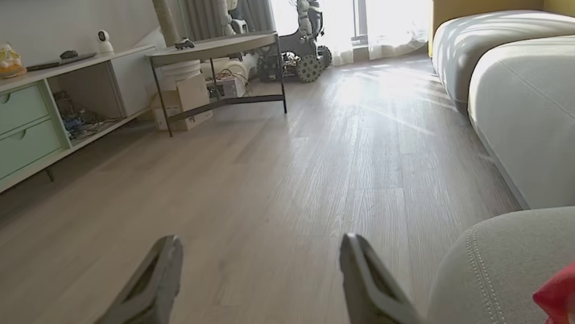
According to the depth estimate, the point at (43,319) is 95 cm from the camera.
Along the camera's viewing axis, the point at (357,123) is 205 cm out.
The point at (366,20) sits 379 cm from the camera.
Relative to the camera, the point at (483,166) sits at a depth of 139 cm.
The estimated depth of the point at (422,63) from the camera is 314 cm.
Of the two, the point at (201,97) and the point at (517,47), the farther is the point at (201,97).
